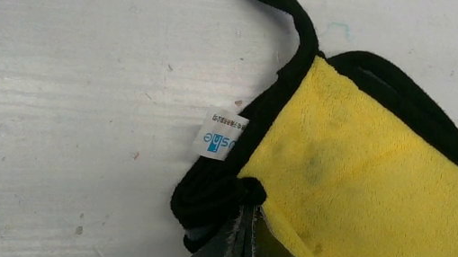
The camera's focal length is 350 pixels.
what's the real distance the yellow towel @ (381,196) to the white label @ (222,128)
About 8.3 centimeters.

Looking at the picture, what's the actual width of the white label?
About 1.5 centimeters.

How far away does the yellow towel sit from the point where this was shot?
About 16.9 centimeters.

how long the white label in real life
About 2.1 centimeters.

